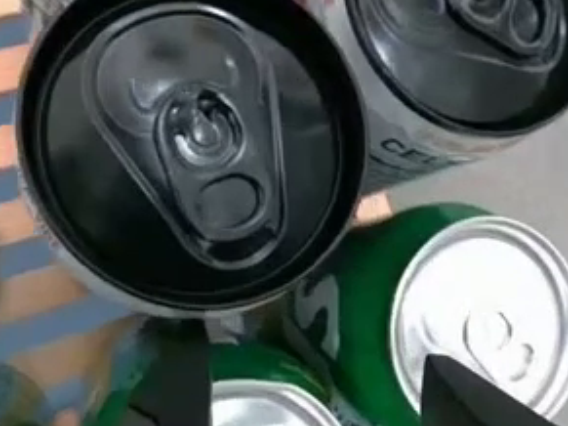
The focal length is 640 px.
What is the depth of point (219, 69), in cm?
9.9
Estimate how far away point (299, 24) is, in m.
0.10
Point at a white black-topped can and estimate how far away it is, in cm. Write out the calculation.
Position in the image: (194, 124)
Edges: (18, 138), (364, 138)
Apparent size = 364 - 18 = 346 px
True size ≈ 5.3 cm
Distance = focal length * true size / apparent size = 640 * 5.3 / 346 = 9.8 cm
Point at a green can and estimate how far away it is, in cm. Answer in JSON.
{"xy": [446, 282], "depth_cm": 14.9}
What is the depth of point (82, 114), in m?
0.09
